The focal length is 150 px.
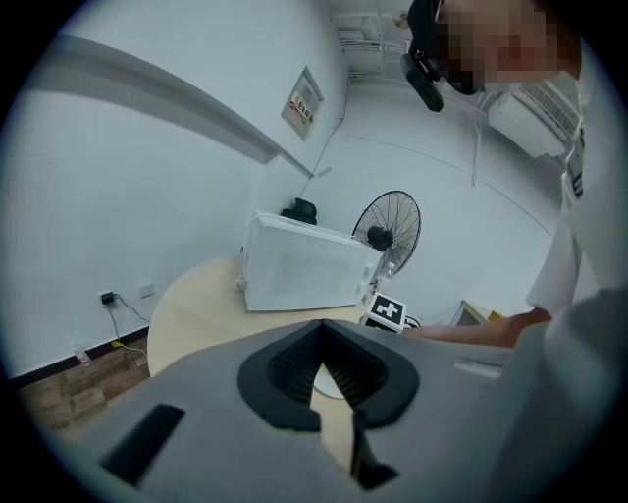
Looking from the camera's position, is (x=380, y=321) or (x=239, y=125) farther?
(x=239, y=125)

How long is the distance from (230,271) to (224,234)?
0.68m

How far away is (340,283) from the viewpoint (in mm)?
499

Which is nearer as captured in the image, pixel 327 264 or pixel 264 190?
pixel 327 264

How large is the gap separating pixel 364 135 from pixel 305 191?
1.02 m

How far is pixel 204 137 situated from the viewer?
2.040 feet

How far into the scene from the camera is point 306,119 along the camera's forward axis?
1134mm

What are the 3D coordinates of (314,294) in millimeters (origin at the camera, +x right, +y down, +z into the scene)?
(-9, 146, 461)

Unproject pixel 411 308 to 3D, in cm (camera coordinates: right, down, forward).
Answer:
(112.7, 72.4, 152.7)

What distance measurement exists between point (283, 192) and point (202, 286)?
1.19m

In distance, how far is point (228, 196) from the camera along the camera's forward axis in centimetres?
96.9

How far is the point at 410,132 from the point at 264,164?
1.71 m

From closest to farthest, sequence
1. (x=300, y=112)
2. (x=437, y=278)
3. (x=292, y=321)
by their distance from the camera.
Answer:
(x=292, y=321)
(x=300, y=112)
(x=437, y=278)

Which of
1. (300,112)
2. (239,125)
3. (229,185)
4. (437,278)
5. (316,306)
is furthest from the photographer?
(437,278)

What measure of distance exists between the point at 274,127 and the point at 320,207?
3.363 feet

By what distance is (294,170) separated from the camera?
1388mm

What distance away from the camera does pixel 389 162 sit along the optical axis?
1455mm

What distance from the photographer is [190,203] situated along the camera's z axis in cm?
73.3

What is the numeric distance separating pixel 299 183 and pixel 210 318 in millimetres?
1535

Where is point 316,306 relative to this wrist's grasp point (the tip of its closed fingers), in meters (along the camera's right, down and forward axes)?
(-0.011, 0.142, 0.374)

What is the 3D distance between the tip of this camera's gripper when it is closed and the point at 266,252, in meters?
0.27

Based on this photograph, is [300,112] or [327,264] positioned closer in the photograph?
[327,264]

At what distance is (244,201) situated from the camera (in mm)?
1134

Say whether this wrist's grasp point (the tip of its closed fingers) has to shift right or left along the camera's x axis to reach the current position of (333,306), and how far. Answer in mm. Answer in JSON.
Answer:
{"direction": "right", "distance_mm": 51}

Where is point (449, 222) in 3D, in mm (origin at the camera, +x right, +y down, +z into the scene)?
(1455, -286, 1295)

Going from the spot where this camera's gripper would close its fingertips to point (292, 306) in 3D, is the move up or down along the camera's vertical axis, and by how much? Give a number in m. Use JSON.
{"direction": "down", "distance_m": 0.124}

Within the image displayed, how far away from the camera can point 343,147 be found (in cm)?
160.3
